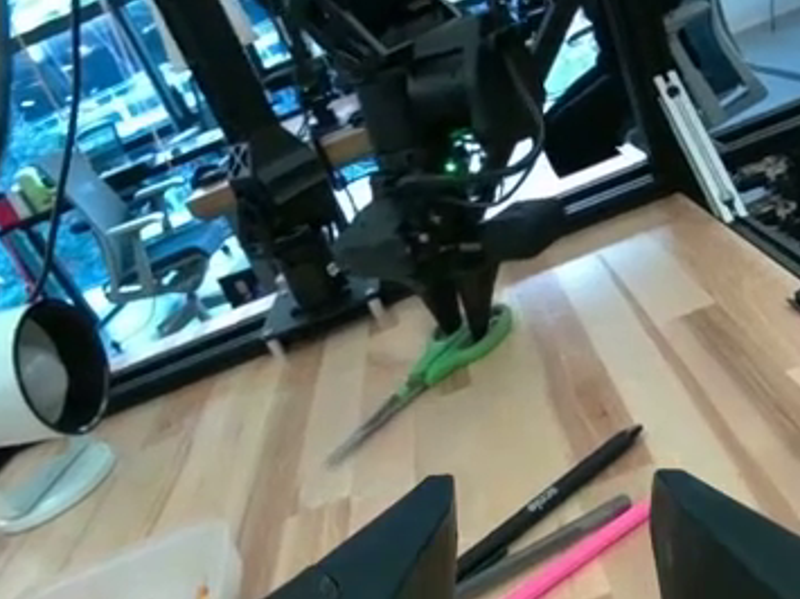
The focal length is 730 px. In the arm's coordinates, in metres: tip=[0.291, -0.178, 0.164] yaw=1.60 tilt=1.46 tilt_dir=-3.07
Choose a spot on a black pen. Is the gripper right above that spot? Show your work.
Black pen: at (492, 546)
Going straight down, the gripper lands: below the picture
Error right in the picture ~ -0.064 m
Error up in the picture ~ 0.200 m
Picture right, in the arm's axes = (cos(yaw), sin(yaw)) = (cos(1.60), sin(1.60)) = (-0.029, 1.000)
Picture up, in the arm's axes = (-sin(yaw), cos(yaw)) = (-1.000, -0.029)
Move = error right * picture right + error up * picture up = -0.064 * (-0.029, 1.000) + 0.200 * (-1.000, -0.029) = (-0.198, -0.070) m
Target = tip + move = (0.291, -0.178) + (-0.198, -0.070) = (0.093, -0.248) m
Distance to move = sqrt((-0.198)**2 + (-0.070)**2) = 0.210 m
Lined up (within 0.02 m)? 0.210 >= 0.02, so no
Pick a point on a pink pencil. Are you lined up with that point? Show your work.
Pink pencil: at (582, 555)
Going straight down, the gripper lands: below the picture
Error right in the picture ~ -0.020 m
Error up in the picture ~ 0.180 m
Picture right, in the arm's axes = (cos(yaw), sin(yaw)) = (cos(1.60), sin(1.60)) = (-0.029, 1.000)
Picture up, in the arm's axes = (-sin(yaw), cos(yaw)) = (-1.000, -0.029)
Move = error right * picture right + error up * picture up = -0.020 * (-0.029, 1.000) + 0.180 * (-1.000, -0.029) = (-0.179, -0.025) m
Target = tip + move = (0.291, -0.178) + (-0.179, -0.025) = (0.112, -0.203) m
Distance to move = sqrt((-0.179)**2 + (-0.025)**2) = 0.181 m
Lined up (within 0.02 m)? 0.181 >= 0.02, so no
